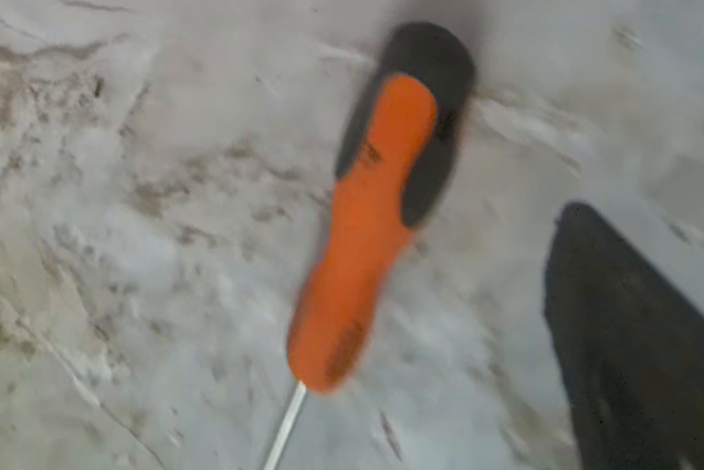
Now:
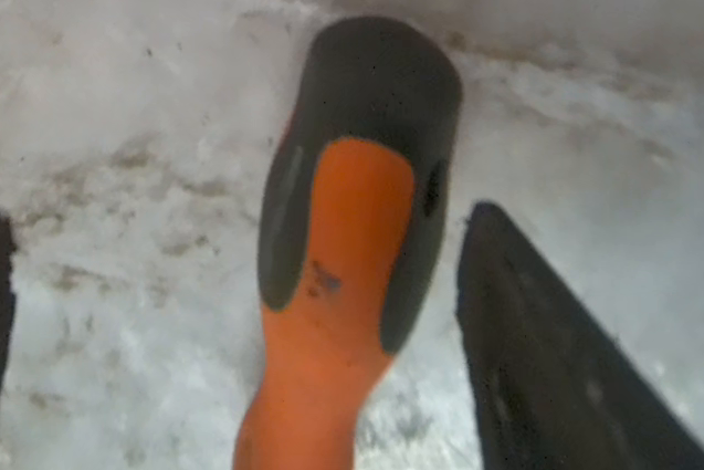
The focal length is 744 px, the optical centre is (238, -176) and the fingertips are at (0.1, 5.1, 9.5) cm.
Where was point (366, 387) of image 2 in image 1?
[390, 249]
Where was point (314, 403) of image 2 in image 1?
[355, 248]
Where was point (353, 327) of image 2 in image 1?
[386, 192]
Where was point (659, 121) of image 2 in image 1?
[571, 144]
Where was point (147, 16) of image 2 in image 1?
[259, 55]
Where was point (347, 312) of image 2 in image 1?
[383, 180]
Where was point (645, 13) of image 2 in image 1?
[565, 74]
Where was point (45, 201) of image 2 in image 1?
[178, 179]
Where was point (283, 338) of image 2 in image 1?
[342, 200]
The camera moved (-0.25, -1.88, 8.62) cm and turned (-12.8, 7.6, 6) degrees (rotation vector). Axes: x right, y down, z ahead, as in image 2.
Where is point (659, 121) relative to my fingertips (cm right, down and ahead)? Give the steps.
Same point in image 1: (571, 144)
Lens distortion: small
With the camera's turn undone = (571, 144) rotated by (12.8, -7.6, -6) degrees = (462, -76)
Disparity in x = 462 - 659 = -197 px
Pixels from centre = 462 - 238 = 224 px
Depth = (focal length * move right - pixels from centre * move ahead) / disparity = (744 * (-0.25) - 224 * 8.62) / (-197) = (-186 - 1930.88) / (-197) = -2116.88 / (-197) = 10.7 cm
Right of the camera ~ 6.0 cm
Down from the camera ~ 4.0 cm
From the fingertips = (right, down, depth) - fingertips = (6.0, 4.0, 10.7) - (0.1, 5.1, 9.5) = (5.9, -1.1, 1.2) cm
Between the fingers? no
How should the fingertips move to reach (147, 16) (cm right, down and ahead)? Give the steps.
Same point in image 1: (259, 55)
Lens distortion: small
With the camera's turn undone = (259, 55) rotated by (12.8, -7.6, -6) degrees = (176, -116)
Disparity in y = -116 - 16 = -132 px
Pixels from centre = -116 - (-176) = 60 px
Depth = (focal length * move down - pixels from centre * move ahead) / disparity = (744 * (-1.88) - 60 * 8.62) / (-132) = (-1398.72 - 517.2) / (-132) = -1915.92 / (-132) = 14.5 cm
Right of the camera ~ -1.8 cm
Down from the camera ~ 3.5 cm
From the fingertips = (right, down, depth) - fingertips = (-1.8, 3.5, 14.5) - (0.1, 5.1, 9.5) = (-1.9, -1.6, 5.0) cm
Between the fingers? no
